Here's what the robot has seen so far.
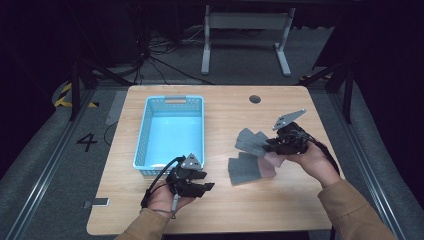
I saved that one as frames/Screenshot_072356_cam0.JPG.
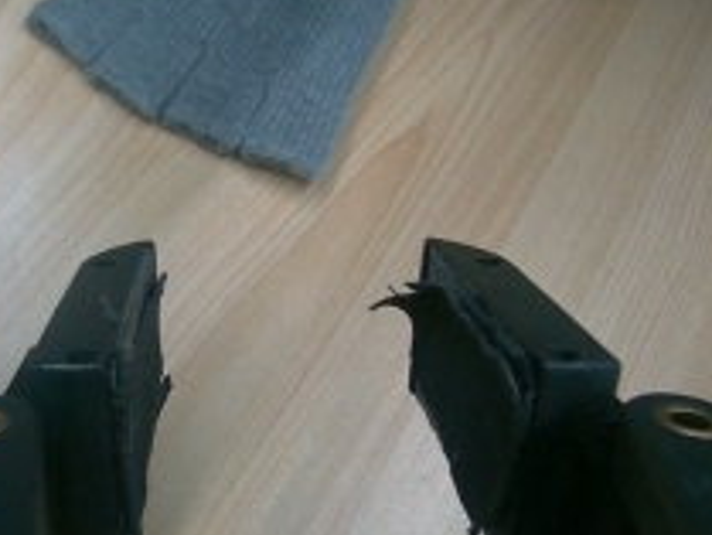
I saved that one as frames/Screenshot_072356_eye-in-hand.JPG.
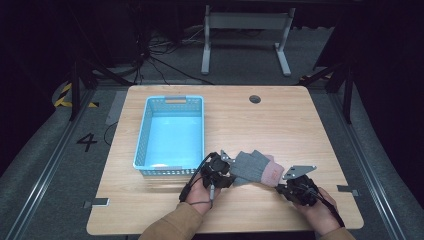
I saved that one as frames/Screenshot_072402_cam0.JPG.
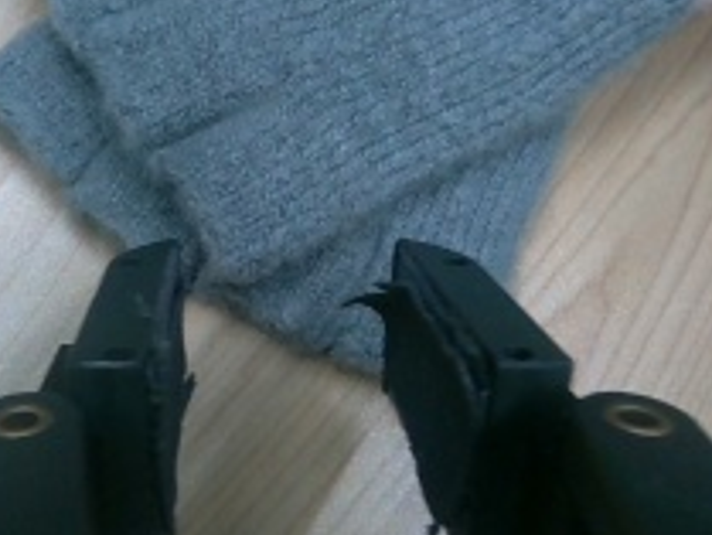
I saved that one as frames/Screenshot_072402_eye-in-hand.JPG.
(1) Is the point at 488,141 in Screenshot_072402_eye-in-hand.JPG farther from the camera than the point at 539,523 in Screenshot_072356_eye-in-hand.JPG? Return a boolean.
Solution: True
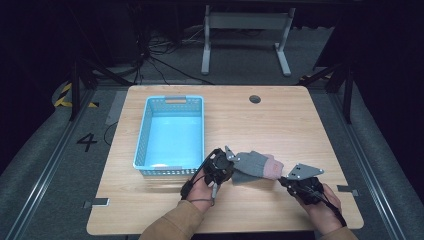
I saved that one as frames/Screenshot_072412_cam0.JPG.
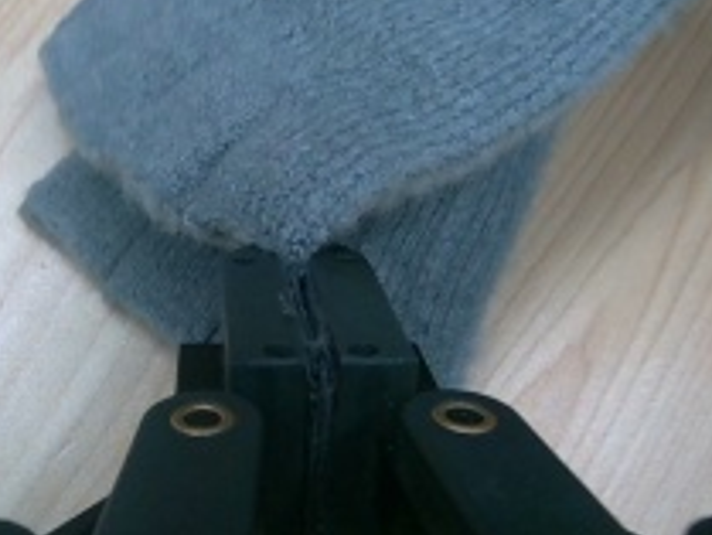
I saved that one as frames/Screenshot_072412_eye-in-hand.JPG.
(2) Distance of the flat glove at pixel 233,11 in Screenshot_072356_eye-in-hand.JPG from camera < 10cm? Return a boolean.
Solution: False
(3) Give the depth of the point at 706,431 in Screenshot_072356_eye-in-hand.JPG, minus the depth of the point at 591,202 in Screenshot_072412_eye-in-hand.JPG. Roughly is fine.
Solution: -9cm.
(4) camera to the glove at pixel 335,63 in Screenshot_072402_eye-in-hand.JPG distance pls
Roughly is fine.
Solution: ~13cm.
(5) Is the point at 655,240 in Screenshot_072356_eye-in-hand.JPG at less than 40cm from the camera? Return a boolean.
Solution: True
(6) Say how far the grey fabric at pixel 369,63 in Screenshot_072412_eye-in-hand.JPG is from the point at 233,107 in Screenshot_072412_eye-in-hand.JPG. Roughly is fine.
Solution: ~3cm.
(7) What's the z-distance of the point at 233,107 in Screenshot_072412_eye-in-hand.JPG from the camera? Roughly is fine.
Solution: ~14cm.
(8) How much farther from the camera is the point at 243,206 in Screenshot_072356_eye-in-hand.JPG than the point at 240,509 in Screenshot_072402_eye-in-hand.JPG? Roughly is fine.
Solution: 9cm.
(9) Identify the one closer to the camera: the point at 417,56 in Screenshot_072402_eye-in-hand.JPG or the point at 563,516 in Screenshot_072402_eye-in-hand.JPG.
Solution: The point at 563,516 in Screenshot_072402_eye-in-hand.JPG.
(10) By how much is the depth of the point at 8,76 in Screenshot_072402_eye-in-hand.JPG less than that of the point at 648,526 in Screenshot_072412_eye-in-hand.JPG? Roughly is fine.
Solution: 2cm.
